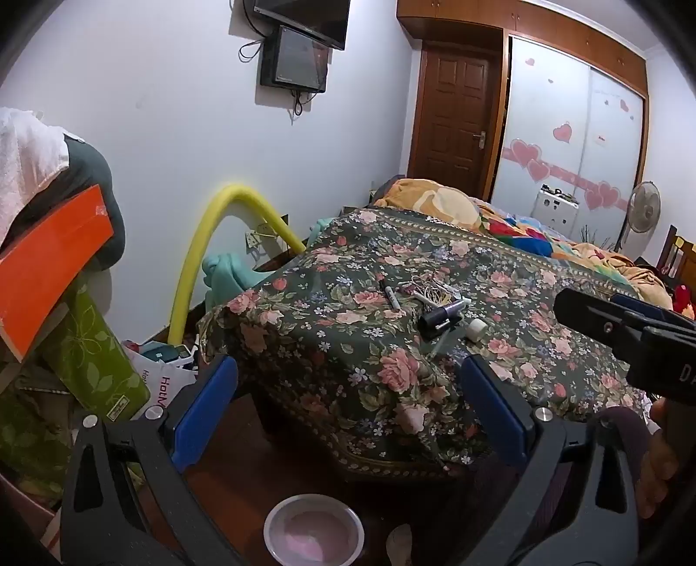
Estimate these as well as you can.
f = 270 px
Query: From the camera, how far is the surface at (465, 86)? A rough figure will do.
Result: About 2.10 metres from the camera.
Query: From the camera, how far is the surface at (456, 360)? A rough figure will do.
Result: About 0.37 metres from the camera.
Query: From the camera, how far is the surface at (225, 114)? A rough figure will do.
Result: About 0.80 metres from the camera.
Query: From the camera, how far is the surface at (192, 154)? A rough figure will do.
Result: About 0.75 metres from the camera.
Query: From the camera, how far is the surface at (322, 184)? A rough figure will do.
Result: About 1.61 metres from the camera.
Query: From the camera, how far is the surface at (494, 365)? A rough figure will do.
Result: About 0.35 metres from the camera.
